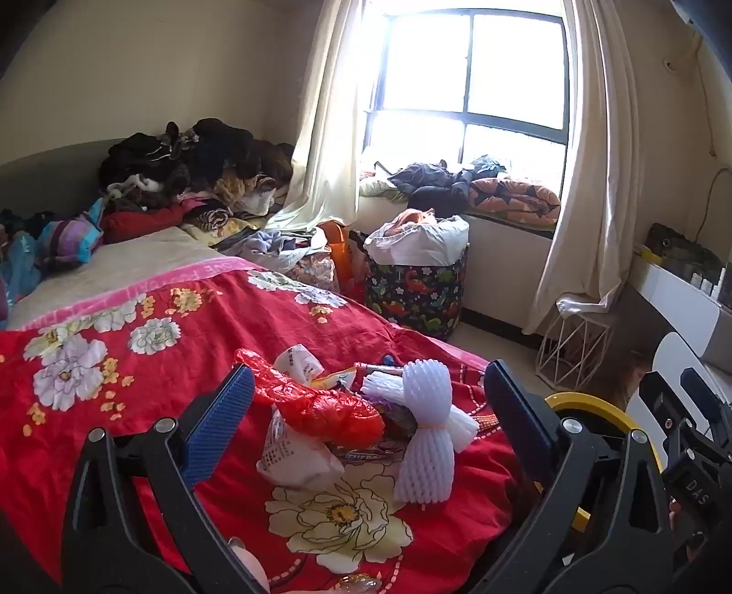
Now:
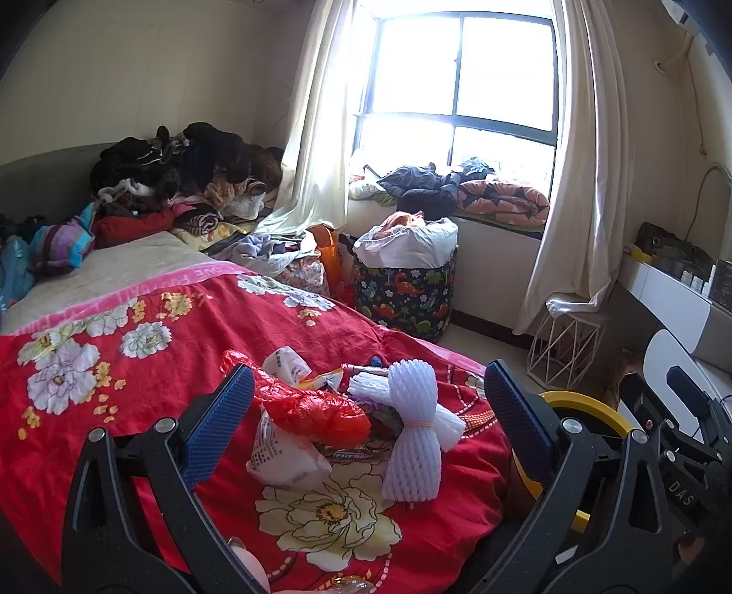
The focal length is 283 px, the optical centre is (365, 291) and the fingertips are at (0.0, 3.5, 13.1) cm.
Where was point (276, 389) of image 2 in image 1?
[289, 389]
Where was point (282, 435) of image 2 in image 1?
[295, 435]
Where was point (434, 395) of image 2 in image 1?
[449, 395]
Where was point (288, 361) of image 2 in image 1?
[300, 360]
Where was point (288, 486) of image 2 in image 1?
[299, 487]
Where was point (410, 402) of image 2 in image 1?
[424, 403]
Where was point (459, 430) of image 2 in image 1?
[472, 431]
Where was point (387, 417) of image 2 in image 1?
[400, 417]
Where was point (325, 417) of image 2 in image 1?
[339, 418]
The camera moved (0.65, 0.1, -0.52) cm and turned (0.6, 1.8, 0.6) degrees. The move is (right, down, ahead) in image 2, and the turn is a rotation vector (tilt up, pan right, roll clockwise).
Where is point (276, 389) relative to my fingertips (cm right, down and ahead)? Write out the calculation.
Match in image 1: (289, 389)
Lens distortion: small
Without the rotation = (289, 389) rotated by (-0.6, -1.8, -0.6) degrees = (280, 394)
Parallax in y = 394 - 389 = 5 px, too small to triangulate
Estimated depth ≈ 21.6 cm
Right of the camera ≈ -7.4 cm
Down from the camera ≈ 8.2 cm
From the fingertips = (right, down, depth) - fingertips = (-7.4, 8.2, 21.6) - (0.0, 3.5, 13.1) = (-7.4, 4.7, 8.5) cm
If I closed now, would that point be between the fingertips? no
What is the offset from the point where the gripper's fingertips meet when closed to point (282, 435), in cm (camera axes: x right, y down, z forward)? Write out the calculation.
Match in image 1: (295, 435)
Lens distortion: too large to triangulate
Estimated depth ≈ 21.4 cm
Right of the camera ≈ -7.1 cm
Down from the camera ≈ 12.5 cm
From the fingertips = (right, down, depth) - fingertips = (-7.1, 12.5, 21.4) - (0.0, 3.5, 13.1) = (-7.1, 9.0, 8.3) cm
If I closed now, would that point be between the fingertips? no
